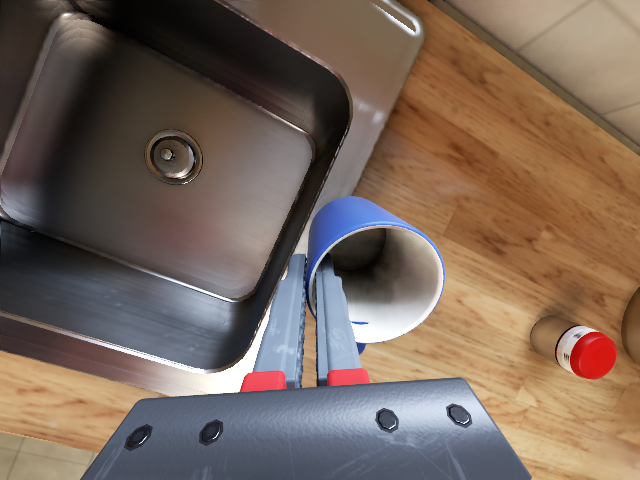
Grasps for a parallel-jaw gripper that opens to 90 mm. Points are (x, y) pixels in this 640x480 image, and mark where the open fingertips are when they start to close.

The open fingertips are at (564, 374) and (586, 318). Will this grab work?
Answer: Yes

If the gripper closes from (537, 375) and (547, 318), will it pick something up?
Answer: No

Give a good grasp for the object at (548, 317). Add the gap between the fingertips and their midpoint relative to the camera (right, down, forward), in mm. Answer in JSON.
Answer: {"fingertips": [[554, 372], [583, 317]], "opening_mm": 83, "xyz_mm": [332, 140, 307]}

